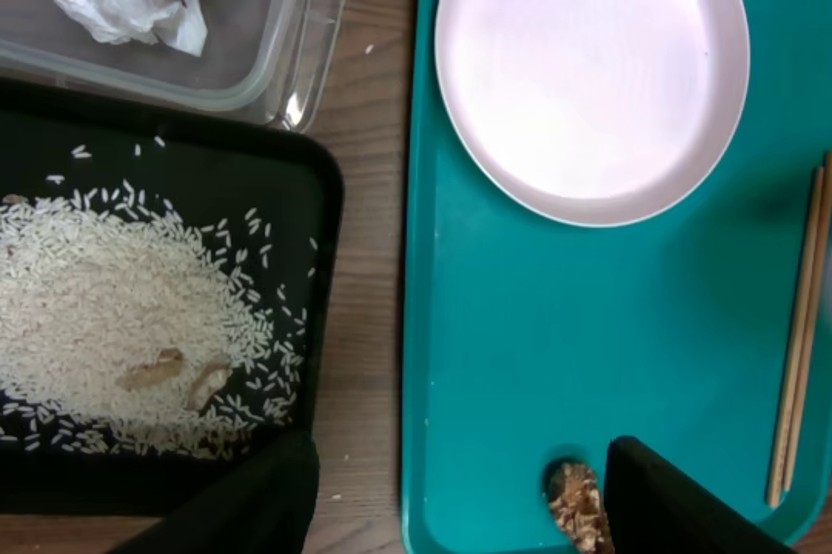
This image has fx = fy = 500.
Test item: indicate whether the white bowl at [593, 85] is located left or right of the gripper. right
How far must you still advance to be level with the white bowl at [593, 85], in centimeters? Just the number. 24.3
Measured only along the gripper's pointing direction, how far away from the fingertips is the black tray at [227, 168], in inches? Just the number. 7.2
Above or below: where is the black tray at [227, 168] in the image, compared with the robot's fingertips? above
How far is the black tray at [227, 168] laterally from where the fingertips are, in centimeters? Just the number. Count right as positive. -12.0
